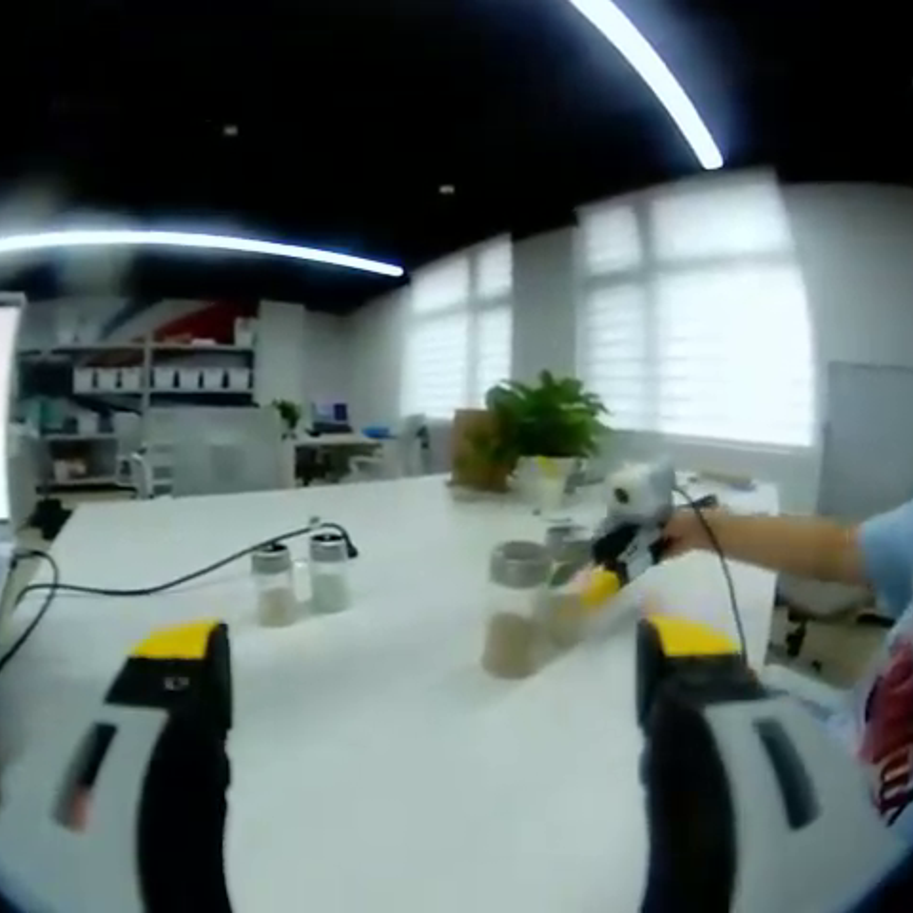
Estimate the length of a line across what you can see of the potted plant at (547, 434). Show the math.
True span ≈ 33.9 cm
Opposite edges: (488, 392), (582, 459)
Apparent span = √((582 - 488)² + (459 - 392)²) = 115 px
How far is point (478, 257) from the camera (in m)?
3.538
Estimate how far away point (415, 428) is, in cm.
307.7
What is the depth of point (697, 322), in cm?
202.4
